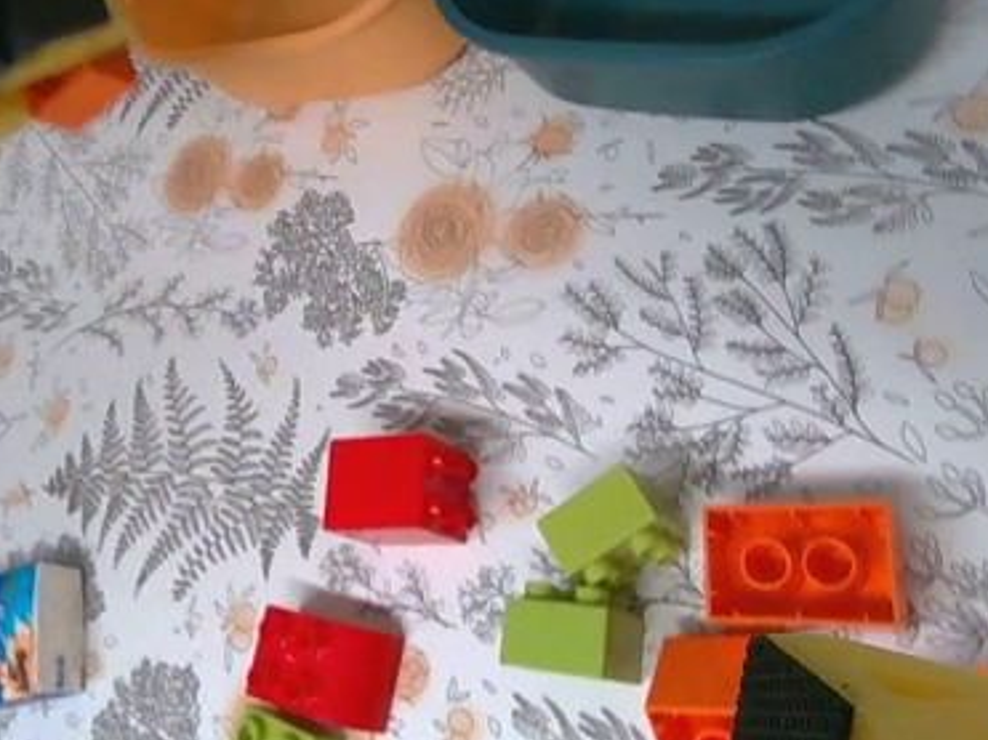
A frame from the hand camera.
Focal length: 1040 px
<question>Which way should a wrist camera swing, right or left, to re-center its view from the lime-green brick at 565,632 to the orange lego at 784,560?</question>
<answer>Right.</answer>
<question>Looking from the camera, where would a wedge on the orange lego at 784,560 stop it from drifting sideways into the lime-green brick at 565,632, right or left?</question>
<answer>Left.</answer>
<question>Going from the bottom of the image toward the top, which do you get to later: the orange brick at 696,680 or the orange lego at 784,560?</question>
<answer>The orange lego.</answer>
